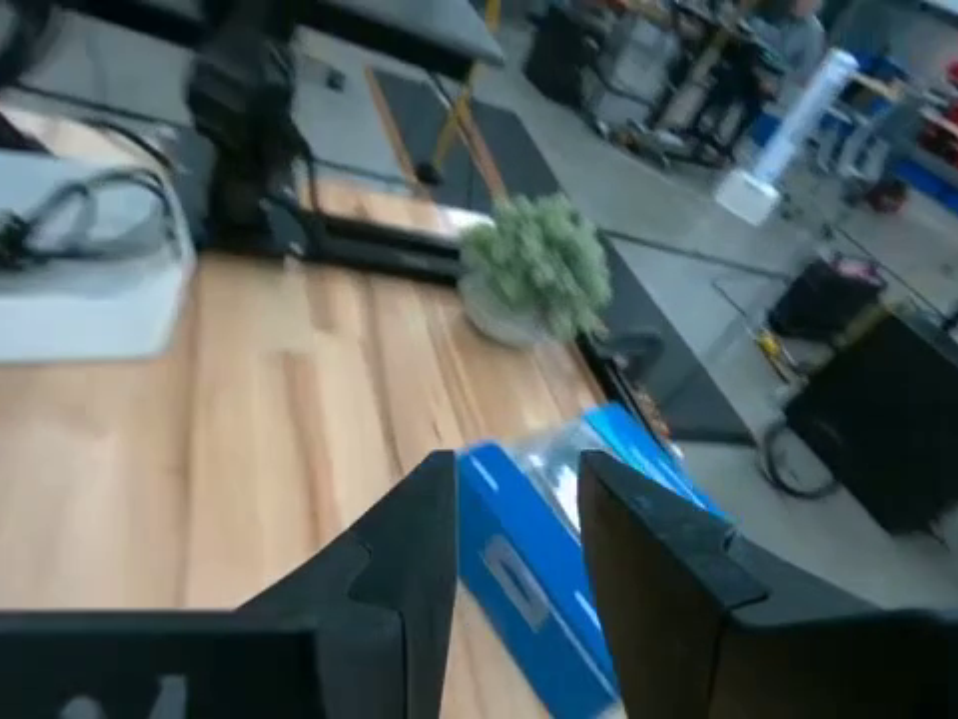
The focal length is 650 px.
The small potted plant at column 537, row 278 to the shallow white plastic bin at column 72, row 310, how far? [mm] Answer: 356 mm
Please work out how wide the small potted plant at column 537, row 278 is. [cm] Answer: 13.5 cm
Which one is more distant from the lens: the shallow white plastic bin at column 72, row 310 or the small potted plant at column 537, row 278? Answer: The small potted plant
